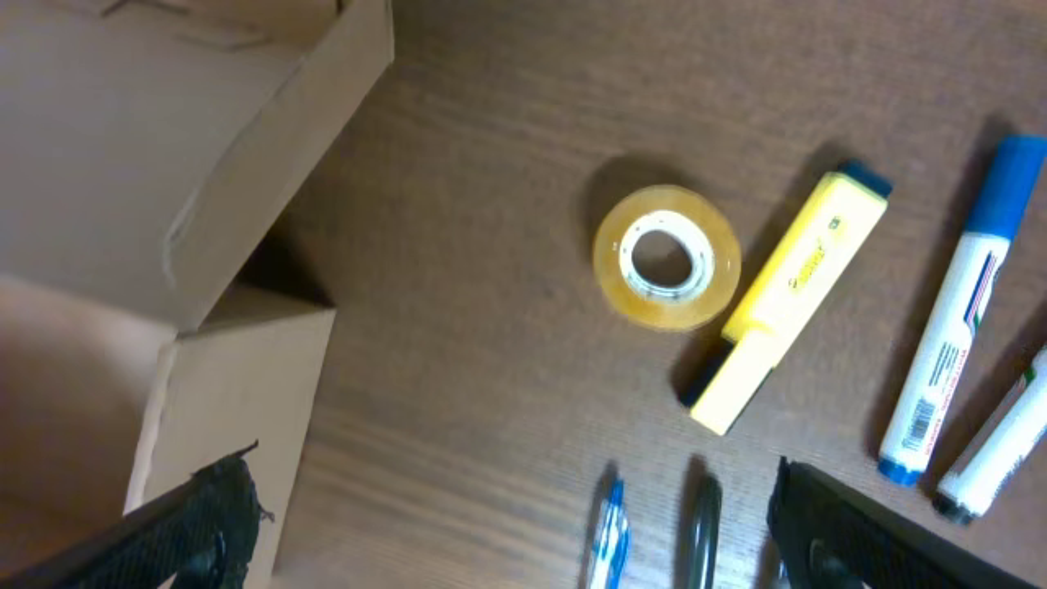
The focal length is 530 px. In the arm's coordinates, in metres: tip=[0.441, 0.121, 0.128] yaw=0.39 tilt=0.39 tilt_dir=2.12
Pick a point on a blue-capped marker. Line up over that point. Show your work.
Blue-capped marker: at (993, 220)
Spot straight below the gripper: (540, 358)
Offset right in the image: about 0.172 m
Offset up in the image: about 0.059 m
Image right, in the arm's axes = (cos(yaw), sin(yaw)) = (cos(0.39), sin(0.39)) = (0.925, 0.380)
Image up, in the arm's axes = (-sin(yaw), cos(yaw)) = (-0.380, 0.925)
Move = offset right * image right + offset up * image up = 0.172 * (0.925, 0.380) + 0.059 * (-0.380, 0.925) = (0.137, 0.120) m
Target = tip + move = (0.441, 0.121) + (0.137, 0.120) = (0.578, 0.241) m
Distance to move = sqrt(0.137^2 + 0.120^2) = 0.182 m
Lined up to begin with (within 0.02 m)? 0.182 >= 0.02, so no
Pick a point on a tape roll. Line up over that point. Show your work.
Tape roll: at (666, 210)
Spot straight below the gripper: (540, 358)
Offset right in the image: about 0.049 m
Offset up in the image: about 0.062 m
Image right, in the arm's axes = (cos(yaw), sin(yaw)) = (cos(0.39), sin(0.39)) = (0.925, 0.380)
Image up, in the arm's axes = (-sin(yaw), cos(yaw)) = (-0.380, 0.925)
Move = offset right * image right + offset up * image up = 0.049 * (0.925, 0.380) + 0.062 * (-0.380, 0.925) = (0.022, 0.076) m
Target = tip + move = (0.441, 0.121) + (0.022, 0.076) = (0.463, 0.197) m
Distance to move = sqrt(0.022^2 + 0.076^2) = 0.079 m
Lined up to begin with (within 0.02 m)? 0.079 >= 0.02, so no
